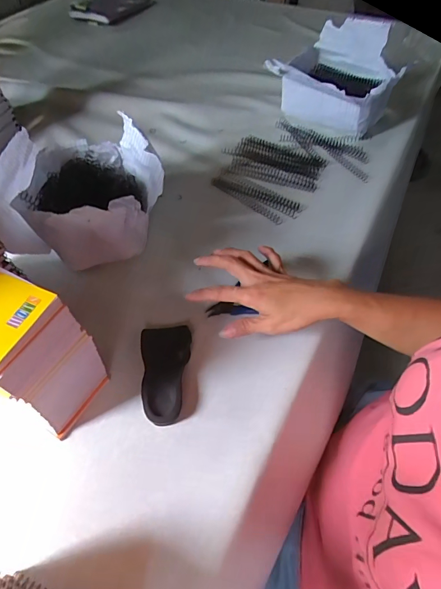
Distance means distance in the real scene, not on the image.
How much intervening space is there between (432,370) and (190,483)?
0.249m

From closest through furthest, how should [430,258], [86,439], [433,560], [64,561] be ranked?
[433,560] → [64,561] → [86,439] → [430,258]

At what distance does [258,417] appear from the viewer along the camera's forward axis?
39.9 cm

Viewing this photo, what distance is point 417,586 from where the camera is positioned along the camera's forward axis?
22.9cm

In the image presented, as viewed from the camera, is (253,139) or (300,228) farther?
(253,139)

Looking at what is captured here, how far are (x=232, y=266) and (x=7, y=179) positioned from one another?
0.327 m

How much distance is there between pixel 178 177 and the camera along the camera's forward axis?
0.644 meters

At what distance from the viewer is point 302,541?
42.2 cm

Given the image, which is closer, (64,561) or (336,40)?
(64,561)

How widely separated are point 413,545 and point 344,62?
789 millimetres

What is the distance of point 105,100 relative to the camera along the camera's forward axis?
769 mm

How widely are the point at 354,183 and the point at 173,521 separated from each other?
0.558 m

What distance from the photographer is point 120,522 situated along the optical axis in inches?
13.68

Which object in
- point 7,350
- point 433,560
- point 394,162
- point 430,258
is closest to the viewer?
point 433,560

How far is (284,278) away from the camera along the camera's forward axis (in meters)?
0.398

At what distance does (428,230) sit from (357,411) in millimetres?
1179

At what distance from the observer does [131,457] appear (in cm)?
38.1

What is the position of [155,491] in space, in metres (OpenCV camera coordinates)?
(-0.065, 0.196, 0.362)

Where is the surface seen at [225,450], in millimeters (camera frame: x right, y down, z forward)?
(6, 164, 382)

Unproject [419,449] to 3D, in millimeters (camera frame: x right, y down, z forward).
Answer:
(155, 121, 284)

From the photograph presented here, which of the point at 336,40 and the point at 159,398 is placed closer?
the point at 159,398

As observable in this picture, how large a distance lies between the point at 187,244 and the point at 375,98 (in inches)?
16.06

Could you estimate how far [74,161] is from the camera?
0.555m
